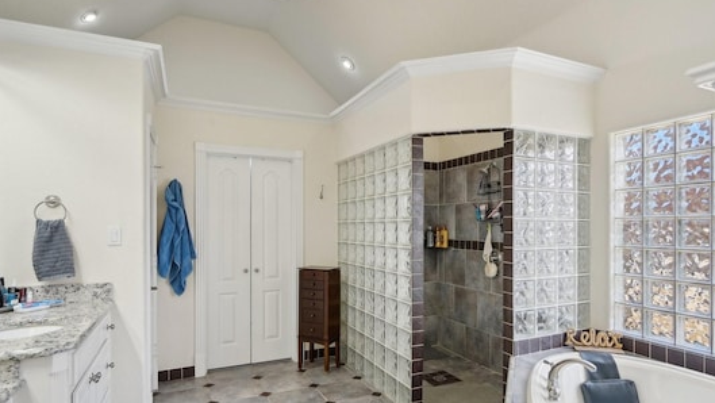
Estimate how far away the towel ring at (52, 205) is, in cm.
245.7
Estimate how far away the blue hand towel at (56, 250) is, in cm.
239.6
